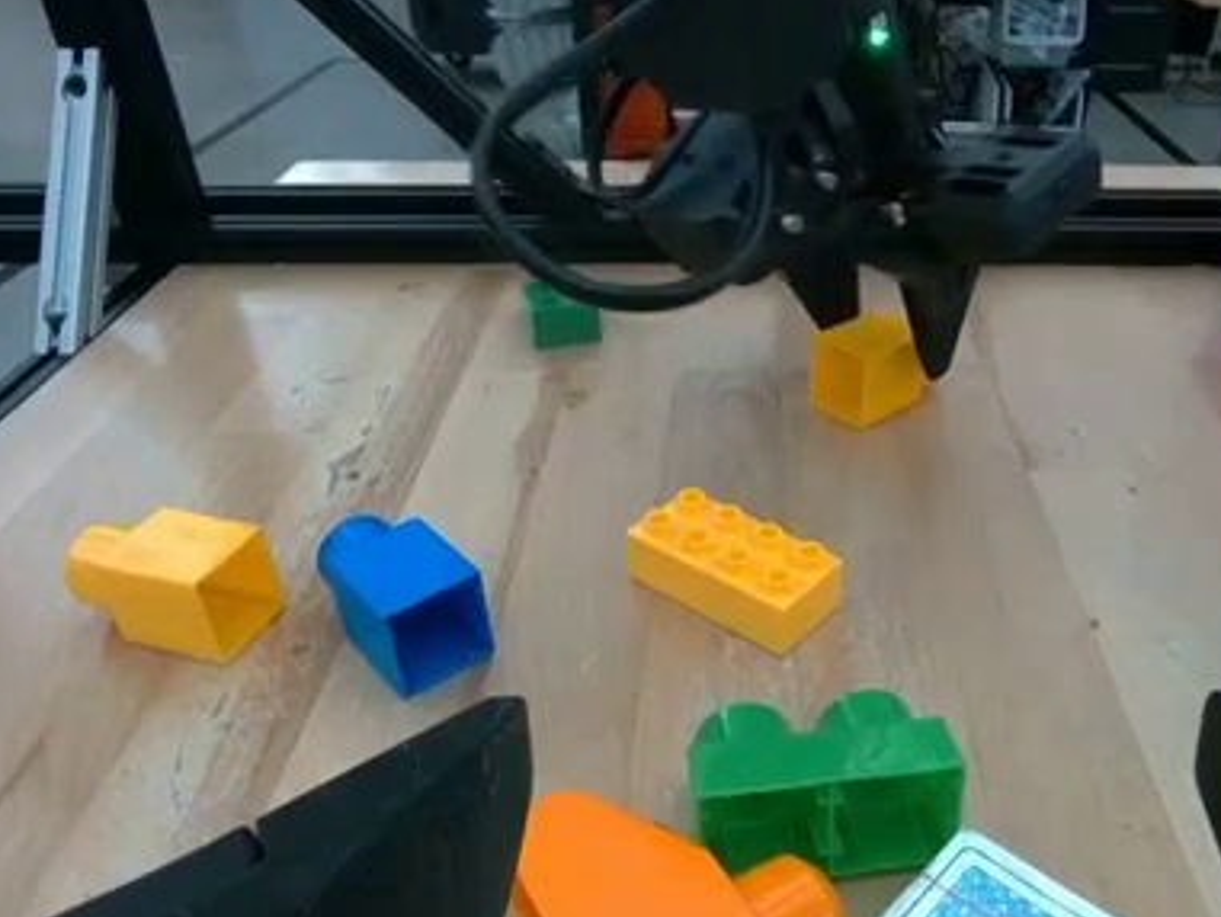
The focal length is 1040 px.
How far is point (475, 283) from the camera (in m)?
0.540
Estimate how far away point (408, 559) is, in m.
0.301
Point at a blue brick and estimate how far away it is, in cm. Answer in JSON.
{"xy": [395, 572], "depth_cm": 29.6}
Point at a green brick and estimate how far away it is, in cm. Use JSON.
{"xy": [838, 793], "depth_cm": 23.9}
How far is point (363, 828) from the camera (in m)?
0.074
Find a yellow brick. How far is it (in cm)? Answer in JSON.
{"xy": [725, 562], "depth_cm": 31.7}
